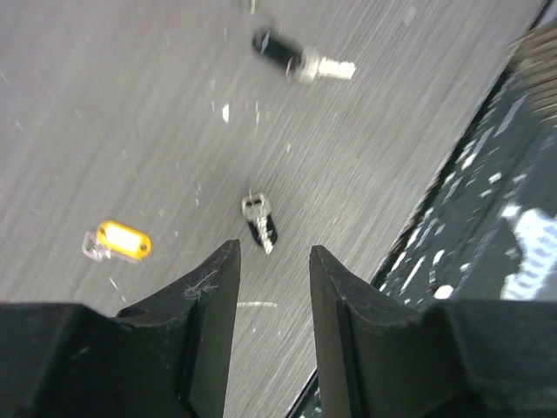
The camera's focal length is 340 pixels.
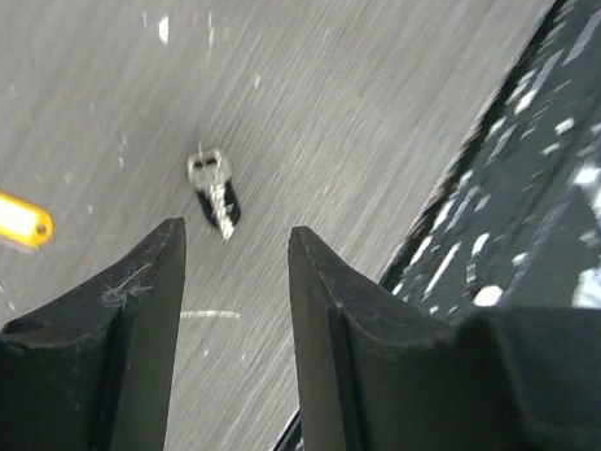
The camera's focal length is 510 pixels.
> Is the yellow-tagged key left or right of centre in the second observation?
Left.
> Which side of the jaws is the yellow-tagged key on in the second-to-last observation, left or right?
Left.
